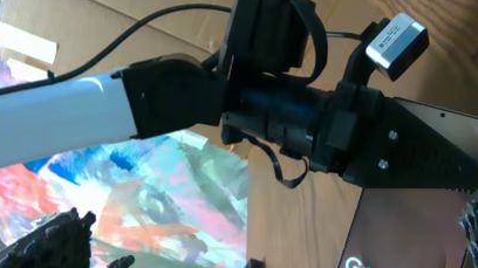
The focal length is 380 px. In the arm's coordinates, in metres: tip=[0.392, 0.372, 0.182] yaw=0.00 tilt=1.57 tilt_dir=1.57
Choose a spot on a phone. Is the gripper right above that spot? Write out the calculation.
Phone: pixel (421, 247)
Spot straight below the gripper: below the image
Offset right in the image ≈ -0.061 m
Offset up in the image ≈ 0.119 m
Image right, in the arm's axes = (cos(yaw), sin(yaw)) = (cos(0.00), sin(0.00)) = (1.000, 0.000)
Image up, in the arm's axes = (-sin(yaw), cos(yaw)) = (0.000, 1.000)
Move = offset right × image right + offset up × image up = -0.061 × (1.000, 0.000) + 0.119 × (0.000, 1.000) = (-0.061, 0.119) m
New position = tip + move = (0.392, 0.372) + (-0.061, 0.119) = (0.331, 0.491) m
Distance to move = √((-0.061)² + 0.119²) = 0.134 m
Lined up (within 0.02 m)? 0.134 ≥ 0.02, so no
